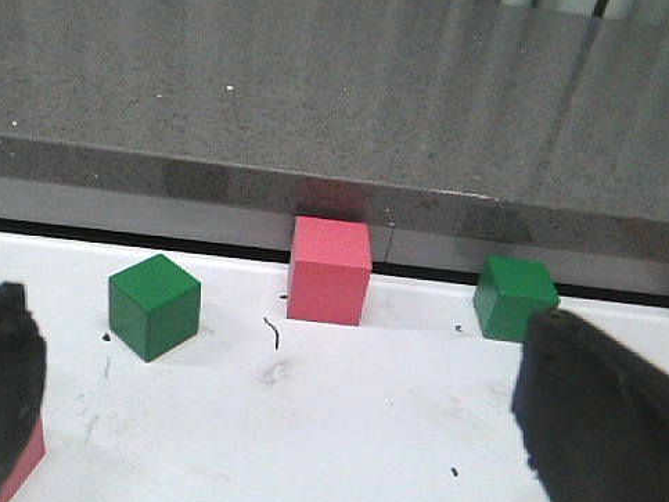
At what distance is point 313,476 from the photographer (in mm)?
440

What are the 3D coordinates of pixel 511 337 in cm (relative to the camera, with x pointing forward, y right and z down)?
(56.7, 14.2, 6.9)

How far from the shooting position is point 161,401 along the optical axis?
464 mm

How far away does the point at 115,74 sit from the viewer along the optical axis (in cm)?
64.7

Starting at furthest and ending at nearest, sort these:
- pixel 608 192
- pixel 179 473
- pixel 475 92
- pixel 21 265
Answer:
1. pixel 475 92
2. pixel 608 192
3. pixel 21 265
4. pixel 179 473

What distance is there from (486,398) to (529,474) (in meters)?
0.06

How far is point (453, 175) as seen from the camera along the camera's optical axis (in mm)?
587

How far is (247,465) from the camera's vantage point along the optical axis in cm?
43.6

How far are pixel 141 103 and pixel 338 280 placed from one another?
0.25m

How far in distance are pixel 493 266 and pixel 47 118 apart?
392 mm

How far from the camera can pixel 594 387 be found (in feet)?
0.29

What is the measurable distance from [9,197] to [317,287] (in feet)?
0.91

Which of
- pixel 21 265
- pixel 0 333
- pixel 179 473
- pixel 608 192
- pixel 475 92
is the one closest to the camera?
pixel 0 333

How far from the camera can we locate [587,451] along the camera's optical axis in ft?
0.30

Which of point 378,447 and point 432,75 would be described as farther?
point 432,75

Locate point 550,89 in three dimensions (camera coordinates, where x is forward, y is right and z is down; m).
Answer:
(0.796, 0.251, -0.188)

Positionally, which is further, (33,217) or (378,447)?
(33,217)

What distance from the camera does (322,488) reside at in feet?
1.42

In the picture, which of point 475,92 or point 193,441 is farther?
point 475,92

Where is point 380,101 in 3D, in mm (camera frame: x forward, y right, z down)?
(689, 47, -152)

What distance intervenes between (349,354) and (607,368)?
44.9 cm

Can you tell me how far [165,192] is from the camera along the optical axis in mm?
561

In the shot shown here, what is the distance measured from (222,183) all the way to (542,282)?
27.0cm
